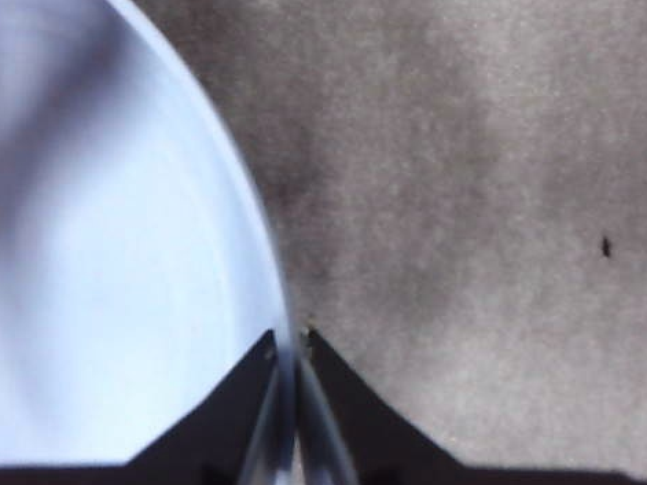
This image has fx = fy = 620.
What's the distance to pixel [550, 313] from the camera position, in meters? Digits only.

0.184

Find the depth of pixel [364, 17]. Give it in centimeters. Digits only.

20.3

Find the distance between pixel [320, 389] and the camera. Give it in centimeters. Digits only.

10.2

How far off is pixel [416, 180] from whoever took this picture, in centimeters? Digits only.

19.7

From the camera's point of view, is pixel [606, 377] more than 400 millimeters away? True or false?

false

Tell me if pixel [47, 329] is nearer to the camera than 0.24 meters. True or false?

true

